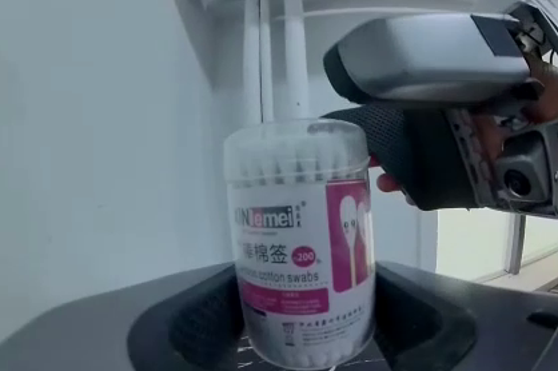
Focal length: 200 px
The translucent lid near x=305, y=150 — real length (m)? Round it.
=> About 0.05 m.
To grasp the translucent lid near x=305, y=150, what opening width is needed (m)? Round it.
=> About 0.02 m.
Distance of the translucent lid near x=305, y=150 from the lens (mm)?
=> About 61 mm.
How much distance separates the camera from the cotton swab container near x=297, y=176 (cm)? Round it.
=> About 6 cm.
